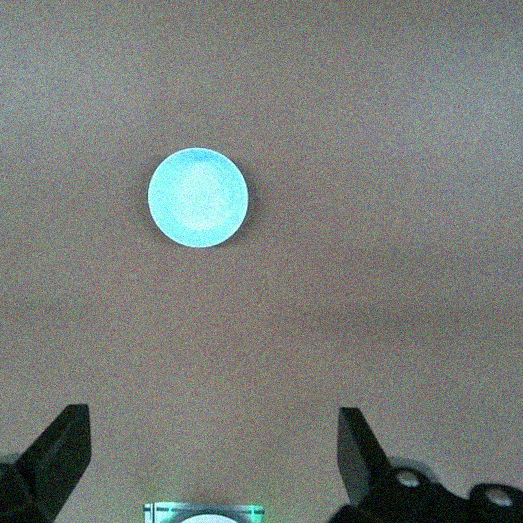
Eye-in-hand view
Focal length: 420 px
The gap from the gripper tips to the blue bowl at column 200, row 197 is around 41.6 centimetres.
